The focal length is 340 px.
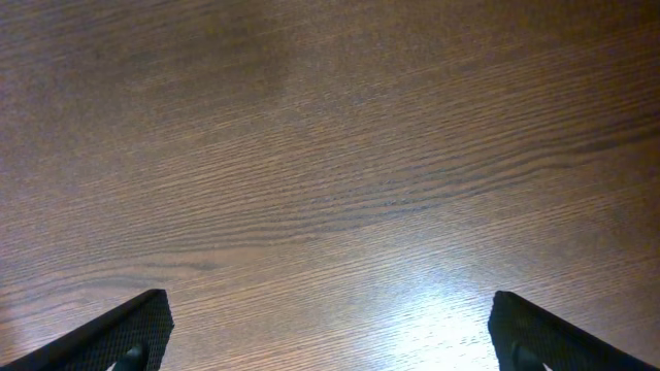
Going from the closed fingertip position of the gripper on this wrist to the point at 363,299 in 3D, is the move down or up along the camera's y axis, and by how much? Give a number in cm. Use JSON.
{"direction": "down", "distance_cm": 5.0}

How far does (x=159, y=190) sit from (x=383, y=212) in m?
0.161

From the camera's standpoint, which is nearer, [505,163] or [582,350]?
[582,350]

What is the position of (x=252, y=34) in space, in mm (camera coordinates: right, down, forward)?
(-52, -105, 233)

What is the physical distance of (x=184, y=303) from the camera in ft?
0.797

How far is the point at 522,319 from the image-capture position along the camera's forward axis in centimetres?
7.9

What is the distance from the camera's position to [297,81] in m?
0.235

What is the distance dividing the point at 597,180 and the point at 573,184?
1.8 centimetres

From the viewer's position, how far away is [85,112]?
23.4cm

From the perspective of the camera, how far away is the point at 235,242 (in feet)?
0.791

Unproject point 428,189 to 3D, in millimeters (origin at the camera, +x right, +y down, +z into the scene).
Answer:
(73, 4, 241)

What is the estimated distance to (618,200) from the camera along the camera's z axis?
0.800 ft

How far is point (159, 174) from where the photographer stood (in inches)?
9.35

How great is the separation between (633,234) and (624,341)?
0.268 ft

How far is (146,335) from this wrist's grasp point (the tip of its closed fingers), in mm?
47

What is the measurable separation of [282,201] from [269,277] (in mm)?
57

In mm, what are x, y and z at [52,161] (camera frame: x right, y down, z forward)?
(-196, -16, 236)

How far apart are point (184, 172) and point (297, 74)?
0.106 metres

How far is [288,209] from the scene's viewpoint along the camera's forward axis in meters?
0.240

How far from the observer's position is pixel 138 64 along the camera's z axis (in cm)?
23.3

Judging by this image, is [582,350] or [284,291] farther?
[284,291]

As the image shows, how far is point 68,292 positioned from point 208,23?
219 millimetres

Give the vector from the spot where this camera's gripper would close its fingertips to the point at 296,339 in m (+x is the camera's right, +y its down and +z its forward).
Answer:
(-0.022, 0.080, 0.151)

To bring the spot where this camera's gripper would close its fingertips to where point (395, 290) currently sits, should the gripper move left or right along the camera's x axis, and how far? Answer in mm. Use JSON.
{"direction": "right", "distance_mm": 50}
